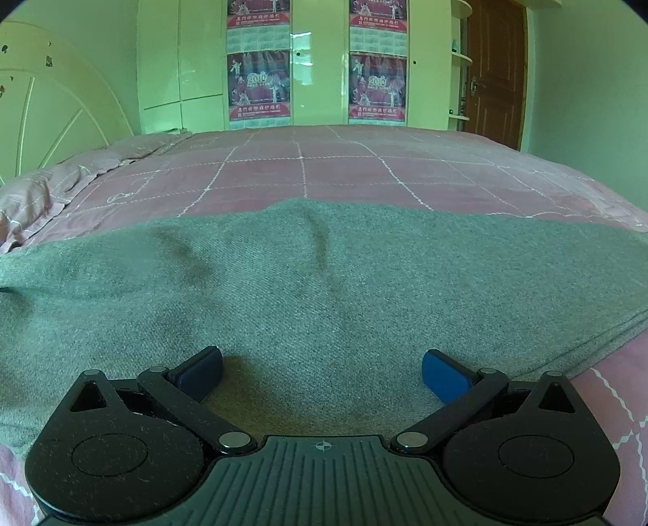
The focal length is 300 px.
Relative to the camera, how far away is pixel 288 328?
156mm

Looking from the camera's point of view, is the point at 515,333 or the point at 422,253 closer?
the point at 515,333

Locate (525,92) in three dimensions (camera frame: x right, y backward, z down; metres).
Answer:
(1.956, -2.036, -1.840)

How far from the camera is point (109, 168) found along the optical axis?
1.957ft

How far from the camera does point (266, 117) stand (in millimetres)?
1652

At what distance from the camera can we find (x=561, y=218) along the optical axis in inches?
13.46

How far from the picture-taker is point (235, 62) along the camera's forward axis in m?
1.42

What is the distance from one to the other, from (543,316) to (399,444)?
15.9cm

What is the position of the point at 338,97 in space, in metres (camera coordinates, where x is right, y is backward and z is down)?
(0.083, -1.639, -1.139)

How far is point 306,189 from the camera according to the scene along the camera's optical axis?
0.41 m

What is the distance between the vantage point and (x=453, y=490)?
1.77 inches

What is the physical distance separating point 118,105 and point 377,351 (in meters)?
1.79

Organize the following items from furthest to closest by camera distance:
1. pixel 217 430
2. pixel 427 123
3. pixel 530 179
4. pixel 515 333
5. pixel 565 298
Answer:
pixel 427 123 → pixel 530 179 → pixel 565 298 → pixel 515 333 → pixel 217 430

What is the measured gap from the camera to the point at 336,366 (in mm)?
134

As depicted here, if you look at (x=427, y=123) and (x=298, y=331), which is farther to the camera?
(x=427, y=123)

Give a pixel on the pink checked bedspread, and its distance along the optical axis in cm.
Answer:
(344, 170), 48.6 cm

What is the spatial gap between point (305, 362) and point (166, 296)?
99mm

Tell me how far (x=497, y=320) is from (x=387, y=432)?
0.10 m
